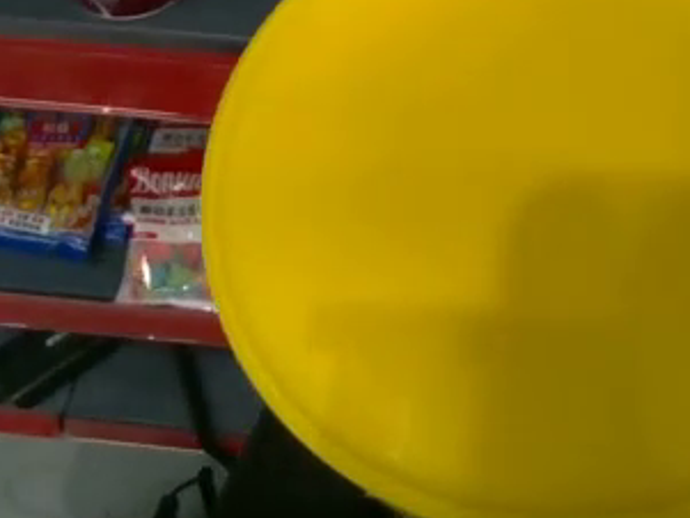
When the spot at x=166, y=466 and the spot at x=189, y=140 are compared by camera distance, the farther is the spot at x=166, y=466.
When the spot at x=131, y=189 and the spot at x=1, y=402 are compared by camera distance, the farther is the spot at x=1, y=402.
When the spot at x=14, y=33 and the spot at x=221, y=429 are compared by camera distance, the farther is the spot at x=221, y=429.
